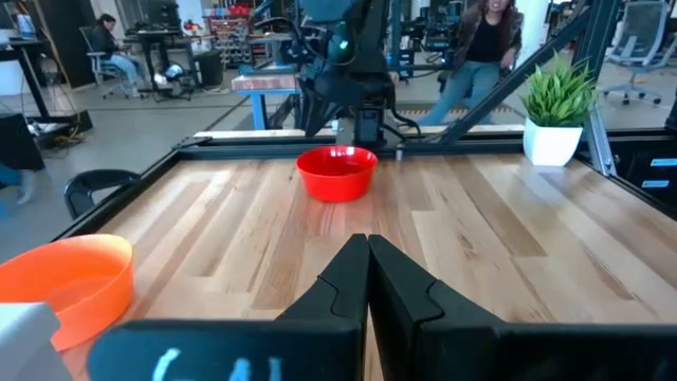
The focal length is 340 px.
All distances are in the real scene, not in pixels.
What is the distance between the point at x=325, y=116 and the point at x=204, y=96, measured point to point? Round it.
478 centimetres
the depth at the point at x=204, y=96? Round it.
473 centimetres
What's the camera depth reading for the point at x=325, y=116? Round it.
50 centimetres
Find the distance between the point at x=258, y=160 and the camera. Round it.
65 centimetres
In this image, is the point at x=129, y=181 over 110 centimetres away from the camera? Return a boolean.
False
So how far is the point at x=18, y=130 from the point at x=198, y=66? Round it.
221 centimetres
So how far away from us is the point at x=387, y=282 in this picture? Round it.
8 centimetres
